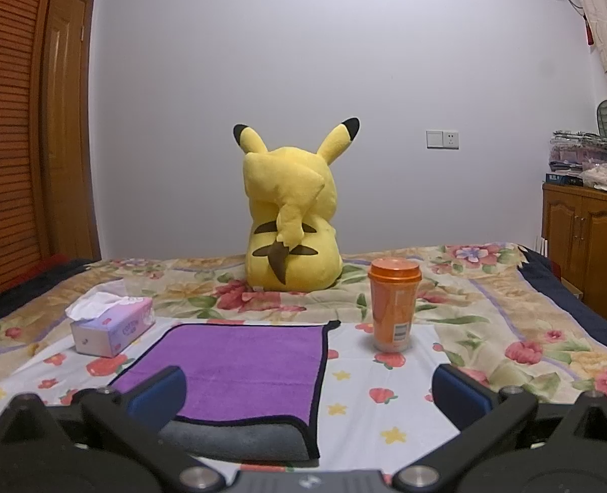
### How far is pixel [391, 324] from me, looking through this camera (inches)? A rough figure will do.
21 inches

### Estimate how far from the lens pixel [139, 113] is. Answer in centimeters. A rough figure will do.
186 centimeters

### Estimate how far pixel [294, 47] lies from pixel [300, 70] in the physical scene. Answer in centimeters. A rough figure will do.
13 centimeters

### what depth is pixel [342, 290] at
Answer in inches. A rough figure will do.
34 inches

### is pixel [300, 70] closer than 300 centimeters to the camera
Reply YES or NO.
YES

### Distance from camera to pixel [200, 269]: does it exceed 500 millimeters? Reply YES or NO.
YES

